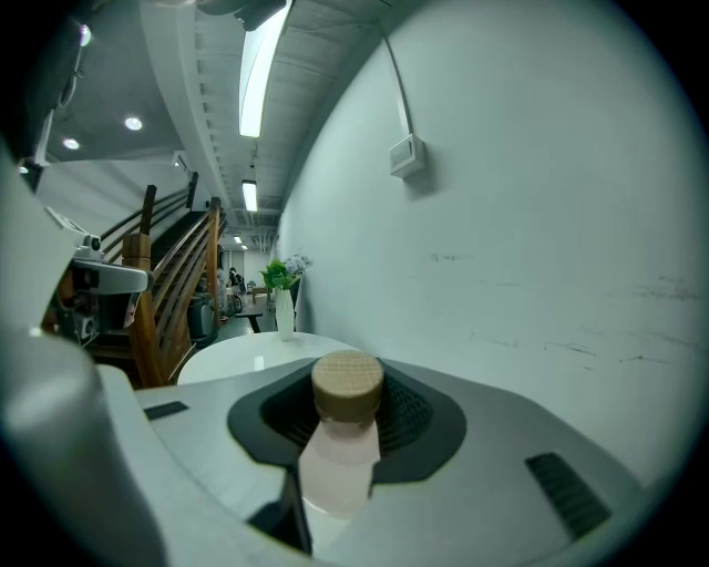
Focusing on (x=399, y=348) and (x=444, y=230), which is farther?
(x=399, y=348)

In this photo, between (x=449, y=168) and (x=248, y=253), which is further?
(x=248, y=253)

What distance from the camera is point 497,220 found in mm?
228

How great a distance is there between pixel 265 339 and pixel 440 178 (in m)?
0.830

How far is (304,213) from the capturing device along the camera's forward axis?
144.0cm

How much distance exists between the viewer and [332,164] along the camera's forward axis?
844mm

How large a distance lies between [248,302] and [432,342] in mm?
5032

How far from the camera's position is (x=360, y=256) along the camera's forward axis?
622 mm

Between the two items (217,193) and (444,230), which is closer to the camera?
(444,230)

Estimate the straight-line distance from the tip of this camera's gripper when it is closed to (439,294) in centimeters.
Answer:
30.7

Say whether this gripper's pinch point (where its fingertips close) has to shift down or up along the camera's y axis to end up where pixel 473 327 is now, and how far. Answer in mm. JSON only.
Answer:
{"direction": "down", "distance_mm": 35}

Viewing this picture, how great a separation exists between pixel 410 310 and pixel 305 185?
156.1 centimetres

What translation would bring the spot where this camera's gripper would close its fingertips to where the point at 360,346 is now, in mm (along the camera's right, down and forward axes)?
(33, 206, 534)

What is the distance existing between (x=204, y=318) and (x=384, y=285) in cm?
275.1

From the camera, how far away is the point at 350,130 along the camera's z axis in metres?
0.654

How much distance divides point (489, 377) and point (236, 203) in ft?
15.751

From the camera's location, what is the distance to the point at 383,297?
1.677 feet

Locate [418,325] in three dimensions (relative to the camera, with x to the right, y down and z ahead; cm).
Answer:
(16.0, 10.9, 39.4)

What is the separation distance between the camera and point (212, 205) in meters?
2.497

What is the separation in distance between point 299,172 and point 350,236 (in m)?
1.637

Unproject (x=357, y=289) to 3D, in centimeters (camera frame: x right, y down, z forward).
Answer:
(1.3, 3.3, 65.1)

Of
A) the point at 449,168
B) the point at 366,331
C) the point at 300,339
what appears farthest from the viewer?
the point at 300,339

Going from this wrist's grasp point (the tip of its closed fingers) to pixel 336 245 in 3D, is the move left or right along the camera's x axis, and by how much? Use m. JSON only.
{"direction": "left", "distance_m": 0.082}

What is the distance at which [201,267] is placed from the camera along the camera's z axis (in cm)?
220.3

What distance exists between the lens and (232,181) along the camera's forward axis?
2410mm

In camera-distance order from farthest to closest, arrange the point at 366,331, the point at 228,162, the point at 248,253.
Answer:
the point at 248,253
the point at 228,162
the point at 366,331

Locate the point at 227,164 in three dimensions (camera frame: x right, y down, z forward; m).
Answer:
(-1.962, -1.816, 1.907)
